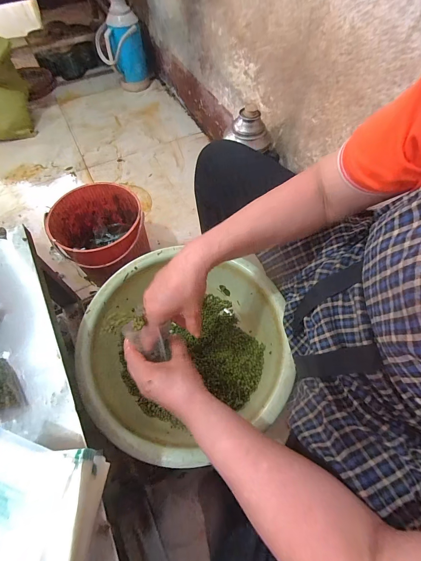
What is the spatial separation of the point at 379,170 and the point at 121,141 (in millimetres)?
1453

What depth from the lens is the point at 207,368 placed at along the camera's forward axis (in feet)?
1.798

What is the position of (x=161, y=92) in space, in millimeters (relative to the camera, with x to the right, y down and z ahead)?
(-297, -1151, 1633)

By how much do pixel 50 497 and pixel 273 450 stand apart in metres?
0.219

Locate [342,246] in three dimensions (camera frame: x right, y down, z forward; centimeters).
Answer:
(21.3, -5.5, 43.0)

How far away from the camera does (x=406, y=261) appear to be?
0.692 ft

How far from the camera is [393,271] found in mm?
226

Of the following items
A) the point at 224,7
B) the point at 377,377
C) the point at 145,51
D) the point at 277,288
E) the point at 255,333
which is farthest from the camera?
the point at 145,51

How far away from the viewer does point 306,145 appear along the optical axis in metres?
0.811

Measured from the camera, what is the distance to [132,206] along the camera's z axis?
917 mm

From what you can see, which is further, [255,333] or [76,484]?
[255,333]

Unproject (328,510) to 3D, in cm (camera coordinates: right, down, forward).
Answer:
(10.5, 20.4, 23.8)

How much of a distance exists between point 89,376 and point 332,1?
2.961 ft

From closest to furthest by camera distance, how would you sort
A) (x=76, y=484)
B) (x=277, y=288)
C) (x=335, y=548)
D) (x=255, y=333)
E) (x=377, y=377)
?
1. (x=335, y=548)
2. (x=76, y=484)
3. (x=377, y=377)
4. (x=277, y=288)
5. (x=255, y=333)

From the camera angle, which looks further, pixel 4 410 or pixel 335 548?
pixel 4 410

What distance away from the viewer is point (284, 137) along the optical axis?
880mm

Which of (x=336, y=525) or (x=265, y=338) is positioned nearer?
(x=336, y=525)

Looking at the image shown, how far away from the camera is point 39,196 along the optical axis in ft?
3.916

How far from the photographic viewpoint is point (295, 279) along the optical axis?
18.65 inches

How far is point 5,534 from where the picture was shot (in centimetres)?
23.3

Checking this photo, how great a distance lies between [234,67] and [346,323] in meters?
1.027

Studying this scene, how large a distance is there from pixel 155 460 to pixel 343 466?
25.5 centimetres

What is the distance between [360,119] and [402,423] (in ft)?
2.085
